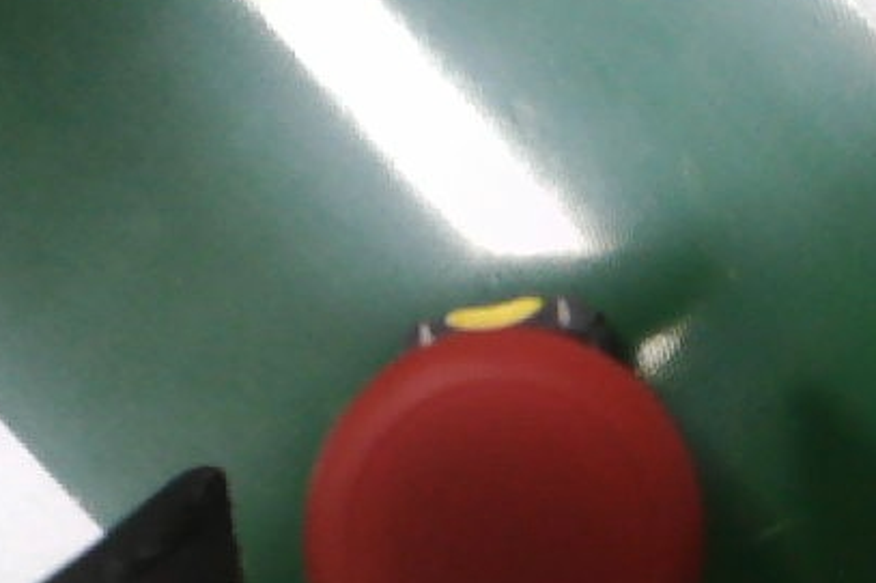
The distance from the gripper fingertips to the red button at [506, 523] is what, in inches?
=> 0.4in
